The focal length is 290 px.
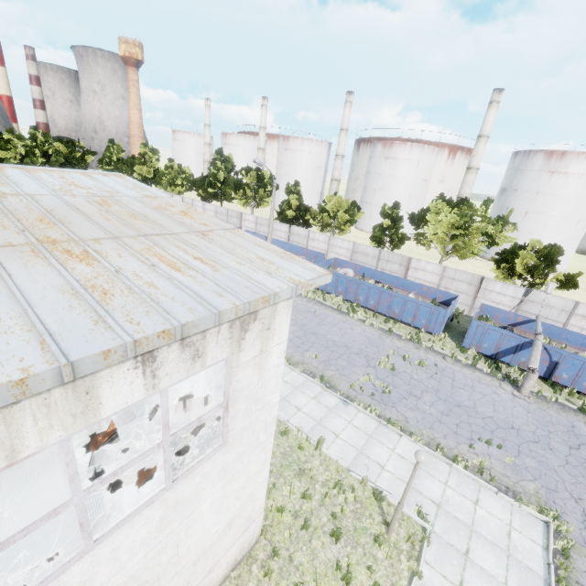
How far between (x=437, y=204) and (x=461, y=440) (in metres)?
22.6

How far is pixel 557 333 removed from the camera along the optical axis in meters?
20.3

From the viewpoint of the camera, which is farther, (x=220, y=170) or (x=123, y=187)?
(x=220, y=170)

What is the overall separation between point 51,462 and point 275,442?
24.3 ft

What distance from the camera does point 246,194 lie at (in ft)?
149

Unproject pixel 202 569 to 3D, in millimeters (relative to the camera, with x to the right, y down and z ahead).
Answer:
(-1943, 5967, 6312)

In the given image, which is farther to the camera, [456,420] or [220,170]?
[220,170]

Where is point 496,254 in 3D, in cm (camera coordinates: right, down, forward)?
(1807, -345, 2598)

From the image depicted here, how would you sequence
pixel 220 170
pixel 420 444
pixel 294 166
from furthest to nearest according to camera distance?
pixel 294 166 → pixel 220 170 → pixel 420 444

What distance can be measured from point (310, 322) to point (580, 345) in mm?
18143

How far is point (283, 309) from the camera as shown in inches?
212

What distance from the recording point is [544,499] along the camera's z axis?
420 inches

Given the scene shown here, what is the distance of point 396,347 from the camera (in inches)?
763

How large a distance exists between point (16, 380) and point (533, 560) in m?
13.6

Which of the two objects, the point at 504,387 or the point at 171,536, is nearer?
the point at 171,536

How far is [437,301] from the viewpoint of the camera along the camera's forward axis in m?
24.8

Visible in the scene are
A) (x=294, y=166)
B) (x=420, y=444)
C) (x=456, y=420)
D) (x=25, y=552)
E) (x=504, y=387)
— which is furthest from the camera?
(x=294, y=166)

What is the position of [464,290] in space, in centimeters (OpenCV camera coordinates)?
(1511, -20, 2578)

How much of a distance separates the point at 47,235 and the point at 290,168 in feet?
233

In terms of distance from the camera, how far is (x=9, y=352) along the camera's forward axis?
2.37m

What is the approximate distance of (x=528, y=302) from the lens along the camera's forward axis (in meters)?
23.2

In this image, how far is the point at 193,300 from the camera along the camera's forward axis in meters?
3.65

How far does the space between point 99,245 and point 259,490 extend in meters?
6.60
